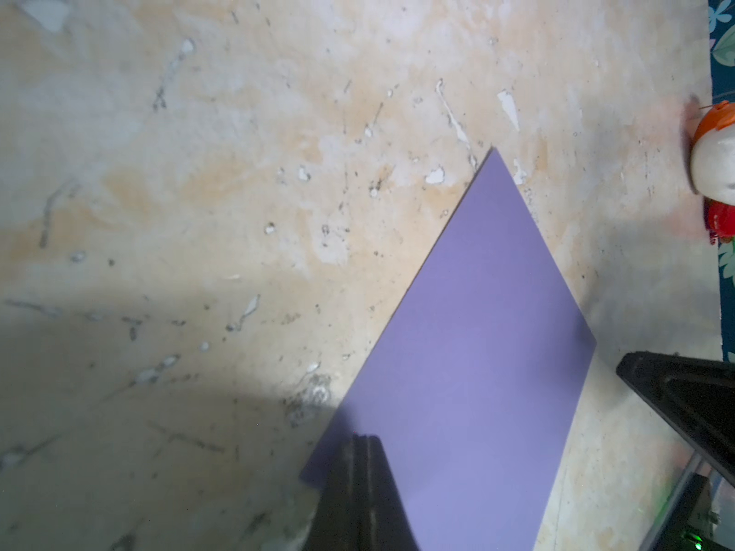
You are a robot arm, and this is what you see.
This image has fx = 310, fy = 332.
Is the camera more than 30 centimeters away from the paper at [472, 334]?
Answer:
No.
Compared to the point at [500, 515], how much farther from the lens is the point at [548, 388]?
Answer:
Around 2.5 centimeters.
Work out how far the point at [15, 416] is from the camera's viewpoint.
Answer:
Around 6.1 centimeters.
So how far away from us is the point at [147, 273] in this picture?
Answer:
Around 7.3 centimeters.
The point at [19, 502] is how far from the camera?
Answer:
Around 6.1 centimeters.
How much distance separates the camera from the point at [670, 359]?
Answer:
Around 14.2 centimeters.
